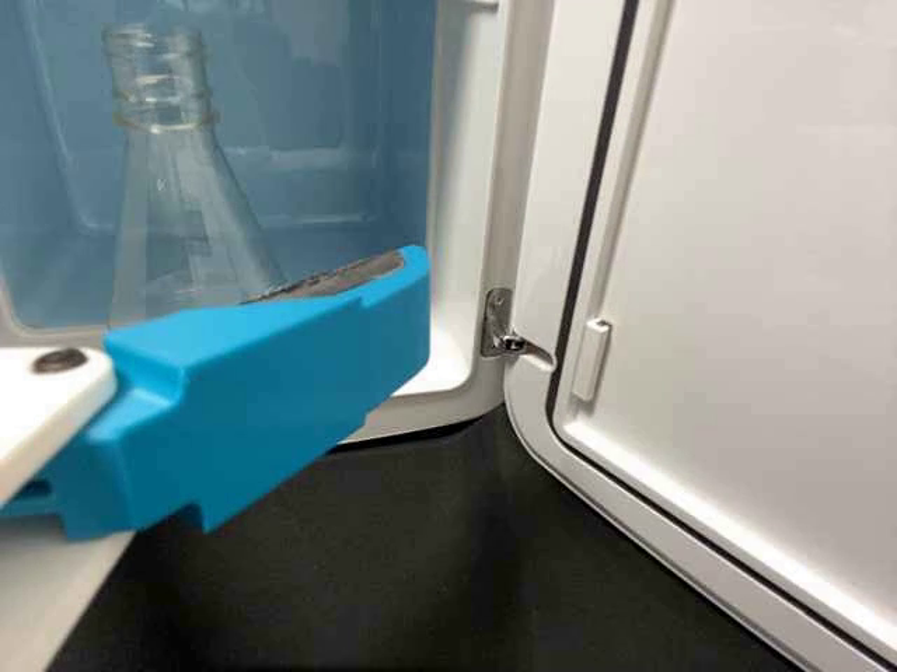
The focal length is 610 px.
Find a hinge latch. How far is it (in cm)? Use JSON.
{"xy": [499, 339], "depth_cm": 26.1}
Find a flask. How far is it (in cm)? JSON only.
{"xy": [191, 251], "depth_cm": 26.2}
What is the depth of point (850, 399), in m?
0.170
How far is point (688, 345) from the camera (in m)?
0.203
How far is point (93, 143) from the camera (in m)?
0.377
